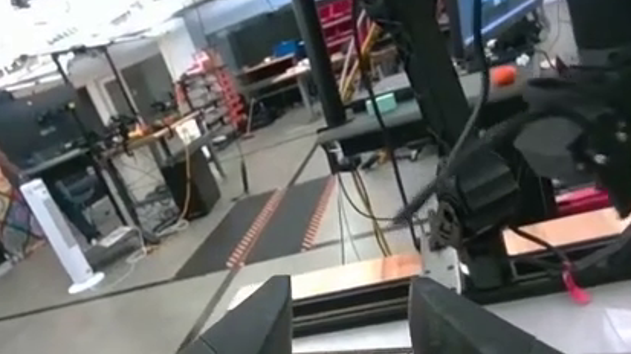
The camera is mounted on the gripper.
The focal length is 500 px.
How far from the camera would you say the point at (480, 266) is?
56 centimetres or so.
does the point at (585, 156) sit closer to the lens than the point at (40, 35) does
yes
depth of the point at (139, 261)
Looks like 383 centimetres.
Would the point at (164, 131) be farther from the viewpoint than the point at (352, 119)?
yes
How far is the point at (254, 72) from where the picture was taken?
That's 552 centimetres.
